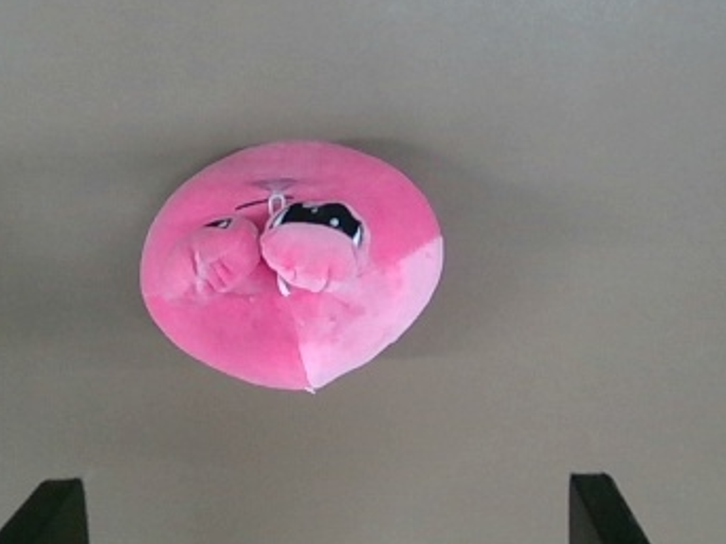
1. Work out how far left or right the toy at column 297, row 255 is from the claw. I need it in inches.
left: 1.2
2. Suppose you drive the end effector forward by 4.3 inches. Would you still come up short of the toy at column 297, row 255?
Yes
